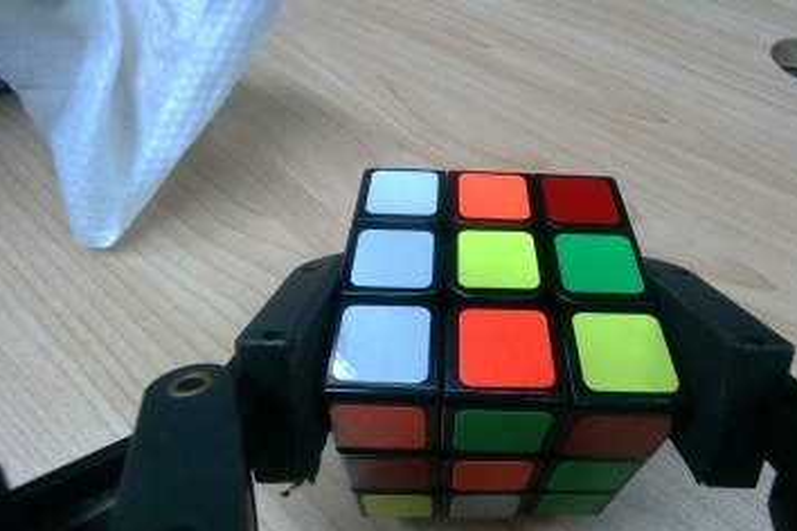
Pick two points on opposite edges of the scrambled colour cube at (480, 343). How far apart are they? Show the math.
True size ≈ 4.9 cm
Endpoints: (334, 343), (667, 343)
Size in pixels = 667 − 334 = 333 px
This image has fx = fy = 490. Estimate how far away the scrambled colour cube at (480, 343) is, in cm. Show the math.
Depth = focal length × true size ÷ size in pixels = 490 × 4.9 ÷ 333 = 7.2 cm
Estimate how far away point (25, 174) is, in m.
0.20
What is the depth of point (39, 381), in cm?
14.3
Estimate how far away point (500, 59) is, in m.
0.25
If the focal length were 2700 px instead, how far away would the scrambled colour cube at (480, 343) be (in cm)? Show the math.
Depth = focal length × true size ÷ size in pixels = 2700 × 4.9 ÷ 333 = 39.7 cm
